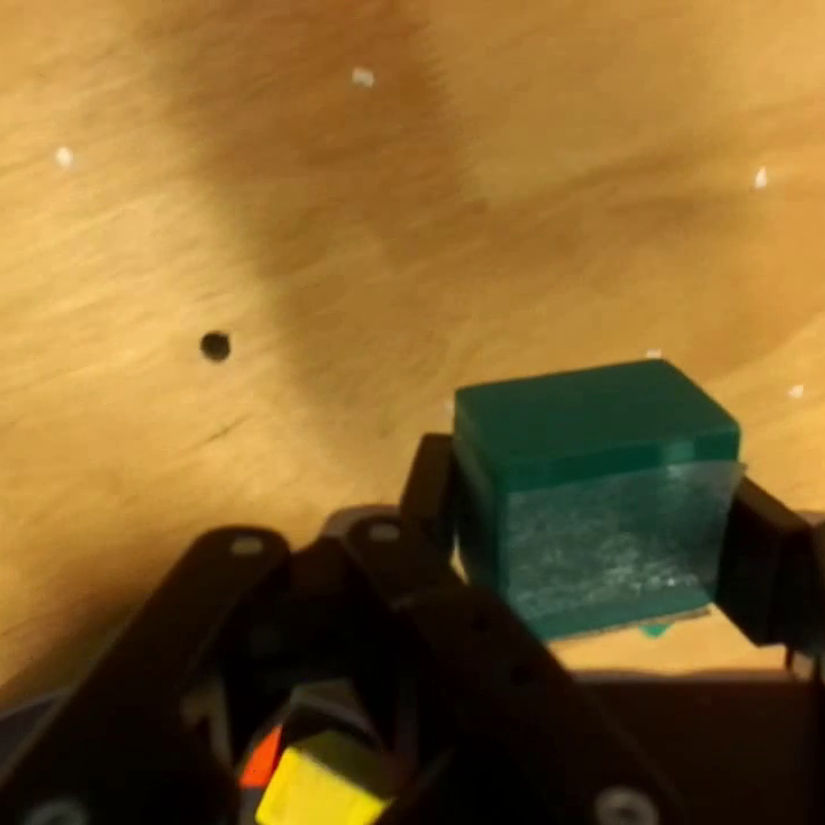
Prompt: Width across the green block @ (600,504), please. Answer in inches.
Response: 1.7 inches

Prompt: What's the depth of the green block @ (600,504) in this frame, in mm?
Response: 136 millimeters

